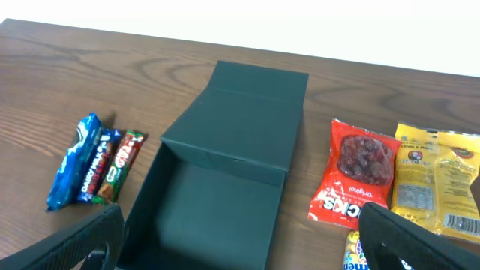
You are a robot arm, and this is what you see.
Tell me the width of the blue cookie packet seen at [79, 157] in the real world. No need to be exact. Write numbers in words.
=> four centimetres
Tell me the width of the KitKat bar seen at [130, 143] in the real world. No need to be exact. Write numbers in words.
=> three centimetres
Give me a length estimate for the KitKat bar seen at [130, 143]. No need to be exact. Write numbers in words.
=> thirteen centimetres
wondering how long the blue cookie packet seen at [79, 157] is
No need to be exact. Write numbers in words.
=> seventeen centimetres
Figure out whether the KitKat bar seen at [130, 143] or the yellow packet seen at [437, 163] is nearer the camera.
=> the yellow packet
